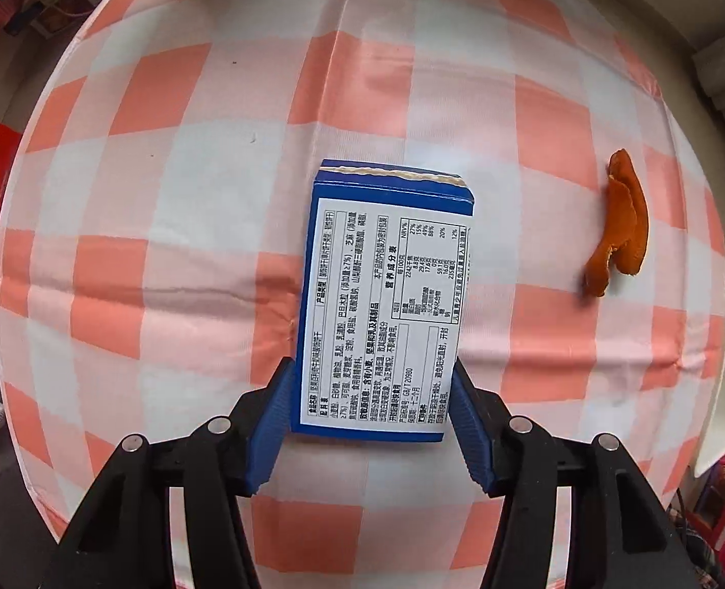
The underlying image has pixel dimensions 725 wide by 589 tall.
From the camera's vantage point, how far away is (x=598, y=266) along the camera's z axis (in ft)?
0.380

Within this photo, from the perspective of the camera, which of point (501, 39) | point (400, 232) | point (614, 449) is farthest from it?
point (501, 39)

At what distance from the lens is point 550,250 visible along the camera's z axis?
126 mm

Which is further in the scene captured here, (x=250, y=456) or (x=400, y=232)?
(x=400, y=232)

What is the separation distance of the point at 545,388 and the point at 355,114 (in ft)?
0.499

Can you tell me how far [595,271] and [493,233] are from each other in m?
0.056

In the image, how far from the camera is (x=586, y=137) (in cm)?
12.6

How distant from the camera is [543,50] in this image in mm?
124

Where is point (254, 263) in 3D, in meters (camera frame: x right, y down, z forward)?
(-0.043, -0.012, 0.118)

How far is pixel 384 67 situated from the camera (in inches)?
4.70

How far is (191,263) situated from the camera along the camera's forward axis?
0.117 m

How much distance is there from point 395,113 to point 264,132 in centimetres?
5.8

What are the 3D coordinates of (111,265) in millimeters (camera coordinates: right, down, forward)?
(-121, -13, 115)

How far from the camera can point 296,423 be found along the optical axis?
0.107m

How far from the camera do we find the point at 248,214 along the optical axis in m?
0.118

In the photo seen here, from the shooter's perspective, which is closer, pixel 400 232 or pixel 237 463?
pixel 237 463

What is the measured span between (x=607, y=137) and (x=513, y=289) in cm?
12.2

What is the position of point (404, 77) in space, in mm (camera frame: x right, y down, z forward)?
(19, -101, 120)

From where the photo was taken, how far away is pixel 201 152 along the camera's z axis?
117mm

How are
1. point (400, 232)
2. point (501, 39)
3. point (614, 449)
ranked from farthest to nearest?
point (501, 39) > point (400, 232) > point (614, 449)

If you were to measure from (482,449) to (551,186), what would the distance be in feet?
0.404

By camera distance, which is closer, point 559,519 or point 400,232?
point 400,232

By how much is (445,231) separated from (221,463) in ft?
0.316
